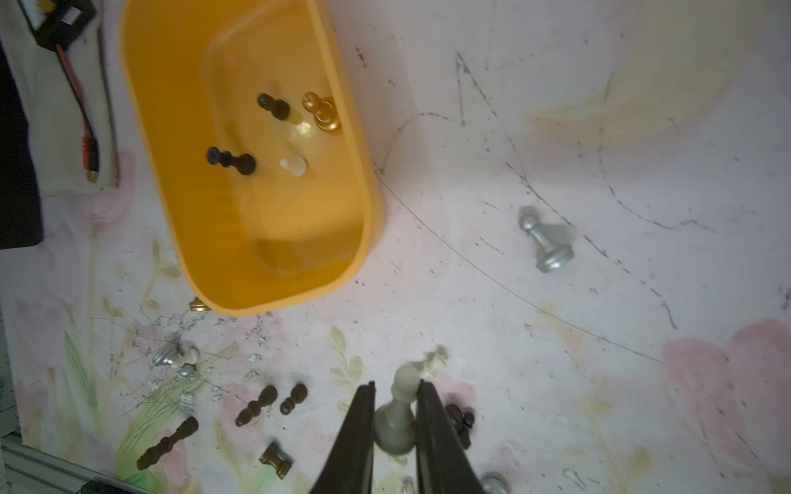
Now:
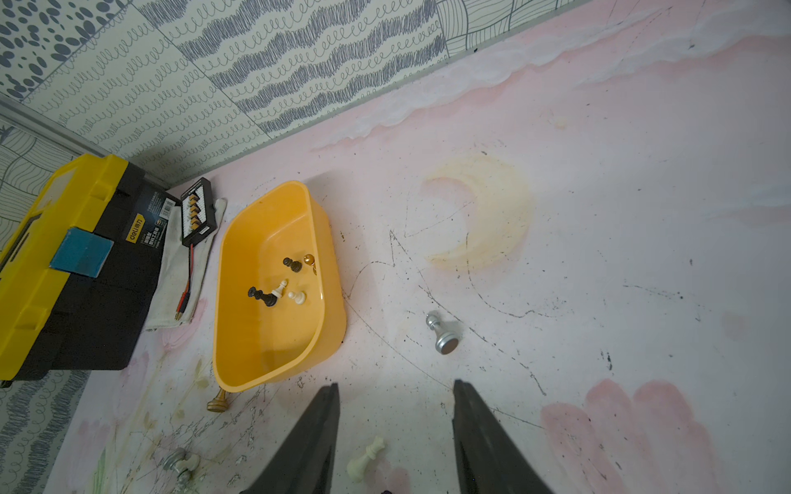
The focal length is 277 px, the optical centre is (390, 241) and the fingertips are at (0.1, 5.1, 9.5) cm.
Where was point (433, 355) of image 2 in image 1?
[520, 267]
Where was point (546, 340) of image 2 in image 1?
[702, 263]
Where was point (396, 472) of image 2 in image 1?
[459, 386]
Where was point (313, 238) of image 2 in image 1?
[329, 67]
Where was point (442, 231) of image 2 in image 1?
[562, 64]
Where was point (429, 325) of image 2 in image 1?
[523, 230]
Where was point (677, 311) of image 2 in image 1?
out of view
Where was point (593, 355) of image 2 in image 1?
[765, 289]
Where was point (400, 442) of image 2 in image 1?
[465, 359]
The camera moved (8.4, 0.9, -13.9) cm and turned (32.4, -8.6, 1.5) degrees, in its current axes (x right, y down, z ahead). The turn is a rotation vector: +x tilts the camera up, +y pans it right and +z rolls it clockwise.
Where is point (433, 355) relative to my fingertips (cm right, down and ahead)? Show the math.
In image 1: (520, 267)
Lens distortion: small
With the camera's turn undone = (520, 267) rotated by (-32.4, 8.6, -1.5) degrees = (625, 464)
Shift in x = 625 - 433 = 192 px
Pixels from centre = 625 - 390 = 235 px
Depth = (focal length * move right - pixels from centre * move ahead) / shift = (277 * 8.4 - 235 * (-13.9)) / 192 = (2326.8 - (-3266.5)) / 192 = 5593.3 / 192 = 29.1 cm
Right of the camera ≈ 4.5 cm
Down from the camera ≈ 11.2 cm
Offset = (right, down, depth) - fingertips = (4.5, 11.2, 29.1) - (0.1, 5.1, 9.5) = (4.4, 6.1, 19.6) cm
Between the fingers? no
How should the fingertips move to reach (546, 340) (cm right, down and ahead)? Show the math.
In image 1: (702, 263)
Lens distortion: small
With the camera's turn undone = (702, 263) rotated by (-32.4, 8.6, -1.5) degrees = (936, 468)
Shift in x = 936 - 546 = 390 px
Pixels from centre = 936 - 390 = 546 px
Depth = (focal length * move right - pixels from centre * move ahead) / shift = (277 * 8.4 - 546 * (-13.9)) / 390 = (2326.8 - (-7589.4)) / 390 = 9916.2 / 390 = 25.4 cm
Right of the camera ≈ 14.3 cm
Down from the camera ≈ 8.5 cm
Offset = (right, down, depth) - fingertips = (14.3, 8.5, 25.4) - (0.1, 5.1, 9.5) = (14.2, 3.4, 15.9) cm
Between the fingers? no
